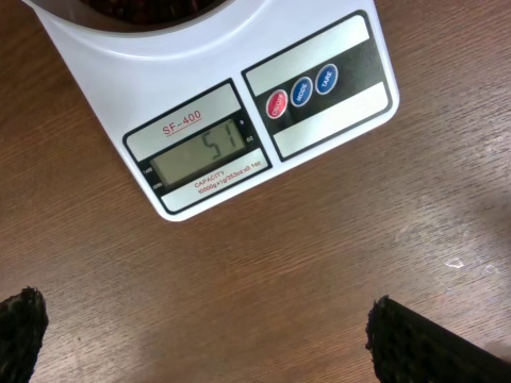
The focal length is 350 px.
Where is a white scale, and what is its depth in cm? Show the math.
Position in the image: (228, 94)
Endpoints: (94, 110), (395, 110)
Apparent size = 395 - 94 = 301 px
Physical size ≈ 16.5 cm
Distance = focal length * physical size / apparent size = 350 * 16.5 / 301 = 19.2 cm
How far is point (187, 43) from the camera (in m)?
0.165
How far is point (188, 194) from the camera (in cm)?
20.5
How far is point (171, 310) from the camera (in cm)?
24.6
